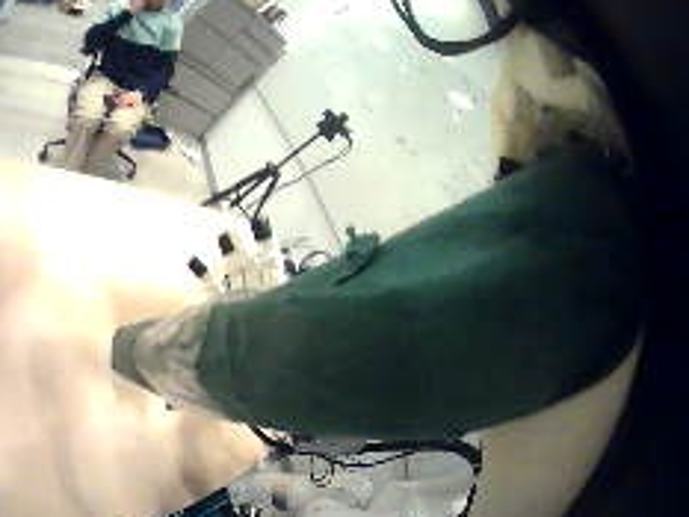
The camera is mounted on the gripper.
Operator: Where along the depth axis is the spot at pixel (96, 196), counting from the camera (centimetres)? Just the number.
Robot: 26.3
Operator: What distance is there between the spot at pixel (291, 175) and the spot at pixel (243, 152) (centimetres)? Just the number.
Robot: 61.4
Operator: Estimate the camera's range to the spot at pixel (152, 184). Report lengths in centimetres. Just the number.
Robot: 113.9
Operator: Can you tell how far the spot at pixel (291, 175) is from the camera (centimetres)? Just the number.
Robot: 146.3
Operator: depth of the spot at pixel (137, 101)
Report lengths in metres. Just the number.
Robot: 0.606
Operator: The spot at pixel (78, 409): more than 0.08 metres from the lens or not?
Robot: Yes.
